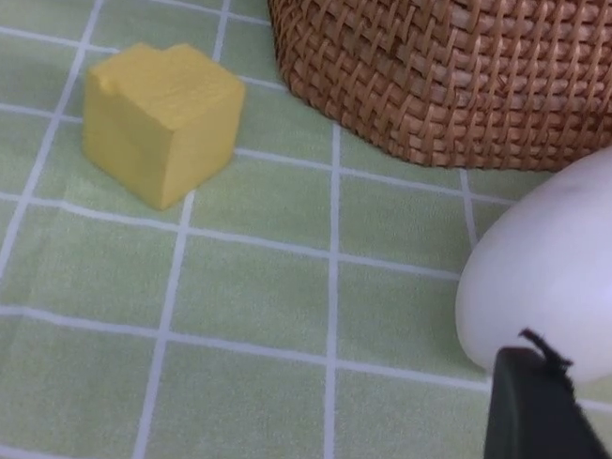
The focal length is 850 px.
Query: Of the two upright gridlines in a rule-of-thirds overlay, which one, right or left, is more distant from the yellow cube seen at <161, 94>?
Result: Right
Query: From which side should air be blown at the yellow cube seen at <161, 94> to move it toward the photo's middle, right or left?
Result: Left
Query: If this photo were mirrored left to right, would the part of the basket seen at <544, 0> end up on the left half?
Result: Yes
